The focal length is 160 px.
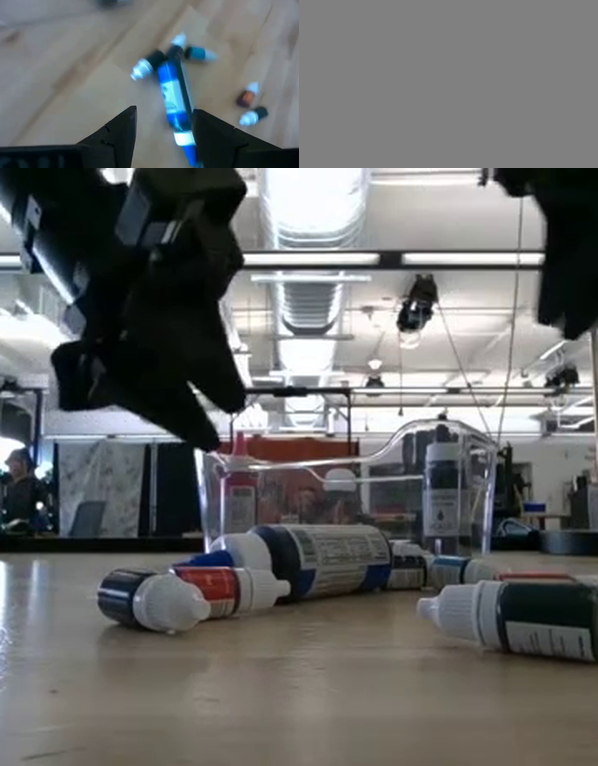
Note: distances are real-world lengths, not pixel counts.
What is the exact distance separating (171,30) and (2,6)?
197mm

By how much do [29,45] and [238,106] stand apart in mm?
282

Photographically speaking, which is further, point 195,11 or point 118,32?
point 195,11

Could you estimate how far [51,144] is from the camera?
15.7cm

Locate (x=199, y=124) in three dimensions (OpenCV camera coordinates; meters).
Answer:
(0.029, 0.023, 0.091)

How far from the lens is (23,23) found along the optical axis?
17.4 cm

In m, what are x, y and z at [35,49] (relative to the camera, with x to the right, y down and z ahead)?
(-0.122, -0.037, 0.172)

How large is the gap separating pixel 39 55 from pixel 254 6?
367 millimetres

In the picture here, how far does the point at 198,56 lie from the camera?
0.22 metres

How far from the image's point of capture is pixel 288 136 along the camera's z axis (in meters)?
0.26

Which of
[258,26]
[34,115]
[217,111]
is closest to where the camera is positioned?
[34,115]

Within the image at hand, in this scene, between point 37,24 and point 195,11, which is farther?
point 195,11

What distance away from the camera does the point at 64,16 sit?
7.45 inches

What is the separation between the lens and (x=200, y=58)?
22.0cm

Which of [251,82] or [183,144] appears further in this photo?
[251,82]

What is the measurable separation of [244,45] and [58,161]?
1.017ft

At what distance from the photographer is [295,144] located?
0.841 ft

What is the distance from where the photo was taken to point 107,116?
7.03 inches

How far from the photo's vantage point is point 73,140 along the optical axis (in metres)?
0.16

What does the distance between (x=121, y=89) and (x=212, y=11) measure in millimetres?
203

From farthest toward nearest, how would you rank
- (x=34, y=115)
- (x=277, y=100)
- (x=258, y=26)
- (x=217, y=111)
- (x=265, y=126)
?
(x=258, y=26) > (x=277, y=100) > (x=265, y=126) > (x=217, y=111) > (x=34, y=115)

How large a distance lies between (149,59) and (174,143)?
0.11m

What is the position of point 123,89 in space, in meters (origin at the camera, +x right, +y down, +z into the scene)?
(-0.032, 0.006, 0.191)
